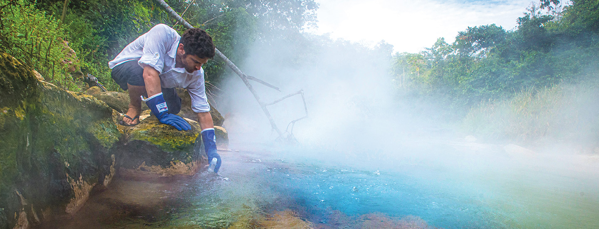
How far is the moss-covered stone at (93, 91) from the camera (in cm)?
393.4
